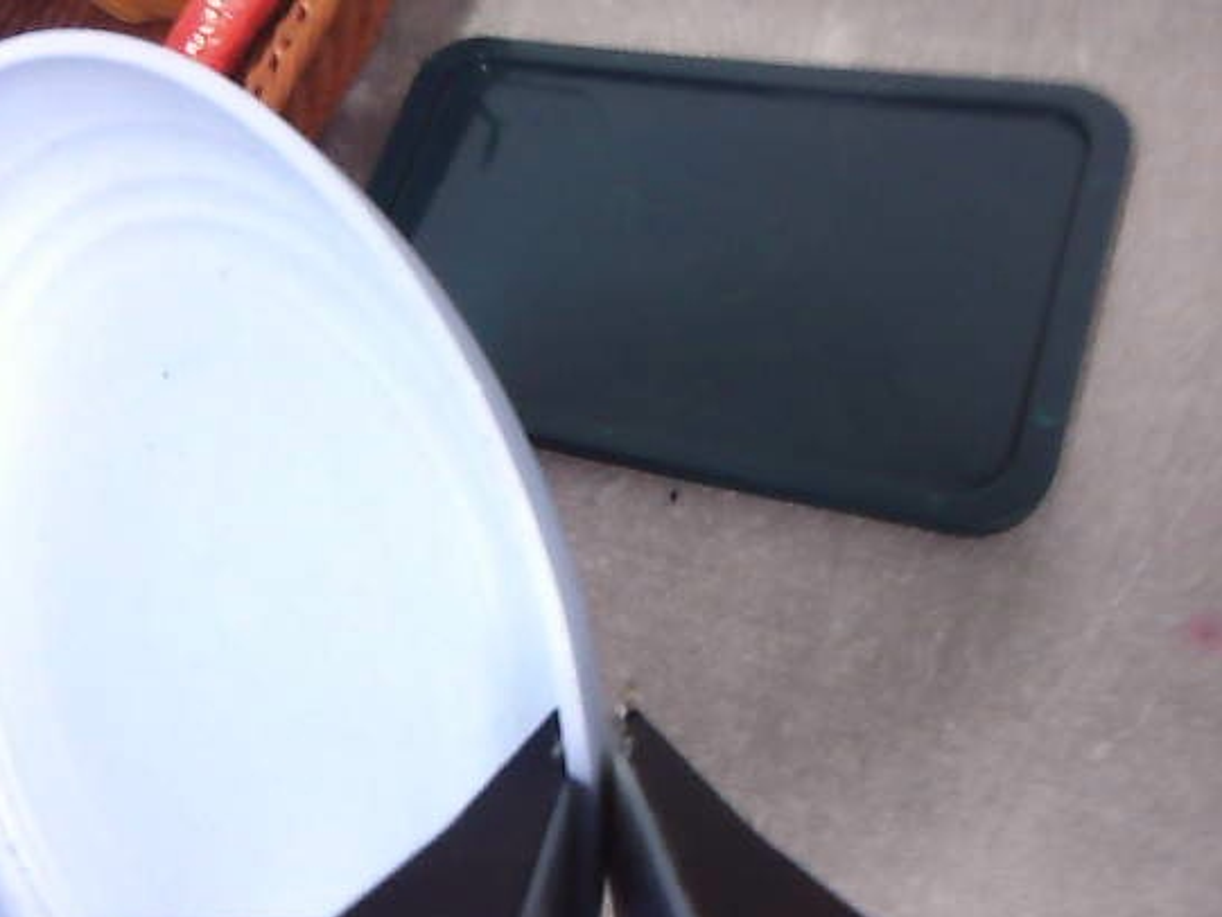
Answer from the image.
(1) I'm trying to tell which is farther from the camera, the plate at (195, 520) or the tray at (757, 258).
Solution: The tray, by depth.
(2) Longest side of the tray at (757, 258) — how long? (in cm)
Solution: 27.6 cm end to end.
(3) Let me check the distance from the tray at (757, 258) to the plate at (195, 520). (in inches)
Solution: Around 9.6 in.
